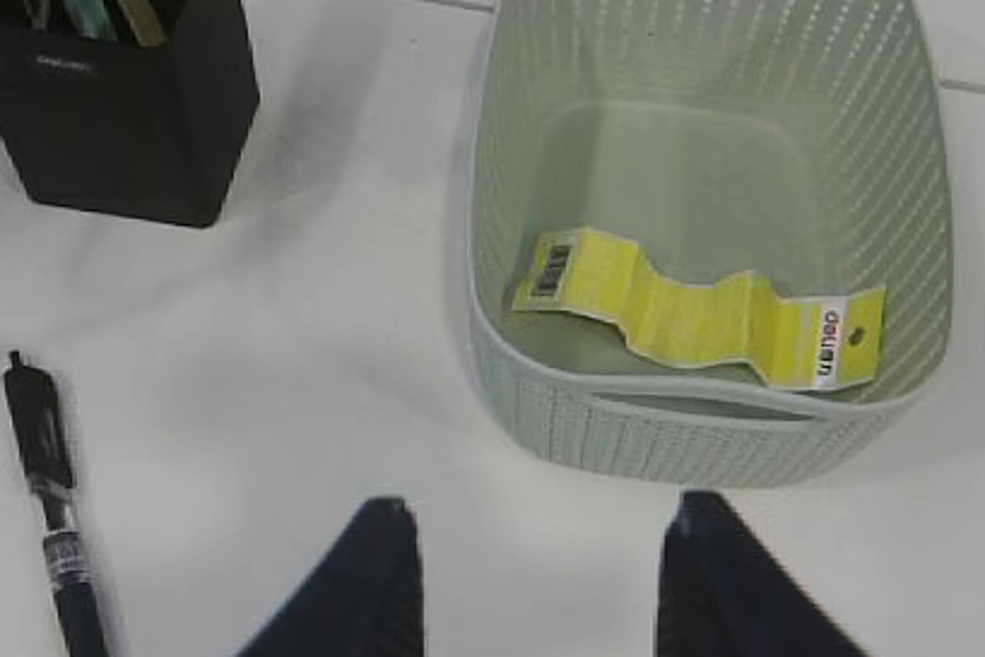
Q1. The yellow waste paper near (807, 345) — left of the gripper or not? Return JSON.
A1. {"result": false}

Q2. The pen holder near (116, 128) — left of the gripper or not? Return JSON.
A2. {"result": true}

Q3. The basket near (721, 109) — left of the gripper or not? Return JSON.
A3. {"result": false}

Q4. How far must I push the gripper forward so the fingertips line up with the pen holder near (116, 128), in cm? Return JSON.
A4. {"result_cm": 30.8}

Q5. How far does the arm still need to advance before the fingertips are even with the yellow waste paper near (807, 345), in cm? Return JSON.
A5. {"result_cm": 28.7}

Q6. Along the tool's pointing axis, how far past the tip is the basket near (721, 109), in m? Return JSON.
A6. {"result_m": 0.394}

